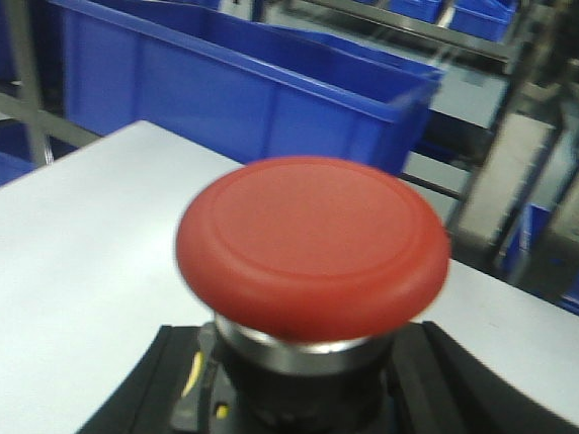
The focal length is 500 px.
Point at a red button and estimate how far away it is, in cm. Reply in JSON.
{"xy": [304, 248], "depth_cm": 7.7}
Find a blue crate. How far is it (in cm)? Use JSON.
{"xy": [254, 91], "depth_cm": 57.4}
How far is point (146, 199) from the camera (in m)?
0.51
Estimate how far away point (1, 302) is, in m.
0.38
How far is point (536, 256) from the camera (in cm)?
55.9
